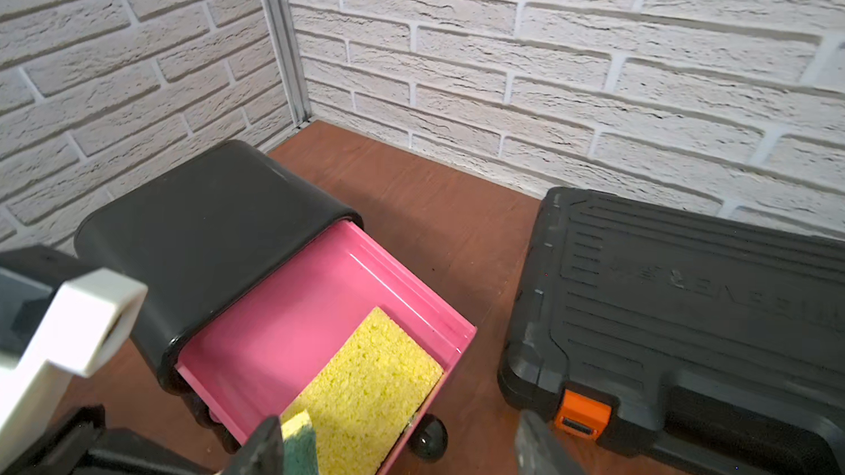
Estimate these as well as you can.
Which image half, left or right, should the arm drop a lid in so it shares a side with the black tool case at [767, 353]?
A) left
B) right
Answer: B
Cutting the print down the middle and keeping only the right piece, would you still have most of the black tool case at [767, 353]?
A) no
B) yes
Answer: B
